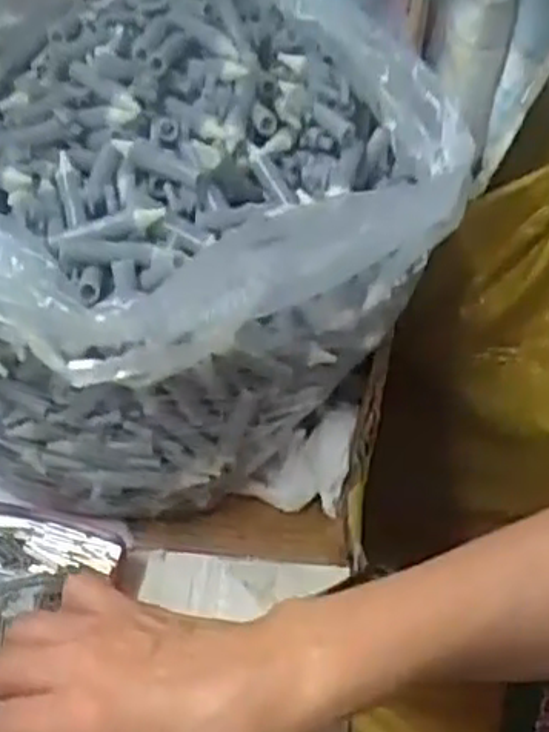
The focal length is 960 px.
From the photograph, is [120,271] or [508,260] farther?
[508,260]

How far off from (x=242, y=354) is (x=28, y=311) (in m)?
0.088

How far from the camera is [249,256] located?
1.251 feet

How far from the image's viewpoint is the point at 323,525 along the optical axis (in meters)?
0.457

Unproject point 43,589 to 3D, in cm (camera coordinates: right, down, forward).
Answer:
(-10.4, 10.1, 41.9)

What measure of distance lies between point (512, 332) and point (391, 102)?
13.5 cm

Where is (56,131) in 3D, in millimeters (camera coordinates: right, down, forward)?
(-98, -104, 441)

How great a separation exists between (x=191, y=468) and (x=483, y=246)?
7.44 inches

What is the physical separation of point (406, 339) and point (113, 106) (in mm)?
188

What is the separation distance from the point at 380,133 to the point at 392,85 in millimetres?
20

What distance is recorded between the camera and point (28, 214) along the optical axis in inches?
16.23

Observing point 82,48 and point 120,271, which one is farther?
point 82,48

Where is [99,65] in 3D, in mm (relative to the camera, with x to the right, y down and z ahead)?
(-83, -138, 466)

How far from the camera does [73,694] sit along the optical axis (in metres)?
0.306

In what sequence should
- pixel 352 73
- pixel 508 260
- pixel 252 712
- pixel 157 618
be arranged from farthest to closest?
pixel 508 260
pixel 352 73
pixel 157 618
pixel 252 712

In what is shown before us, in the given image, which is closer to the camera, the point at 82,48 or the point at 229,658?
the point at 229,658

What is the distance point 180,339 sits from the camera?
360mm

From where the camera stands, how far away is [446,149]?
429 millimetres

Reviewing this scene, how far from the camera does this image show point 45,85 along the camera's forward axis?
469mm

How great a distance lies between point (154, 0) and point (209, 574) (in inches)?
11.20

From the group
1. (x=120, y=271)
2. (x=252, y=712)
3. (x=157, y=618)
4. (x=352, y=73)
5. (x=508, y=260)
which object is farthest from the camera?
(x=508, y=260)

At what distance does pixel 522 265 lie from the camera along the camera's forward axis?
49.1 centimetres

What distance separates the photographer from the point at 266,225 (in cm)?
39.6
